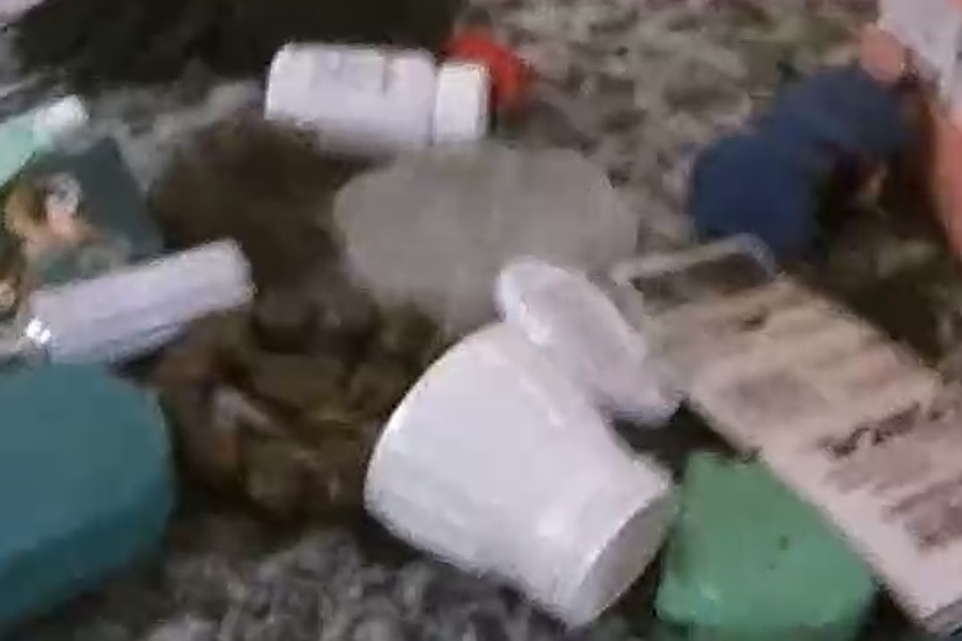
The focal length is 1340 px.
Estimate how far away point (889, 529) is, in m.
0.304
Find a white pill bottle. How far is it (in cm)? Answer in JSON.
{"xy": [380, 97], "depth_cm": 48.0}
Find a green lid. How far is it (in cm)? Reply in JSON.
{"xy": [763, 568], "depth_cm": 29.6}
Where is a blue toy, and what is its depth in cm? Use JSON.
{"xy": [807, 159], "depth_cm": 41.8}
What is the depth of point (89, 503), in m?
0.306
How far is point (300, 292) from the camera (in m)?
0.418
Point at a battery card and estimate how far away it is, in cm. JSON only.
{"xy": [879, 435], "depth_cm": 33.5}
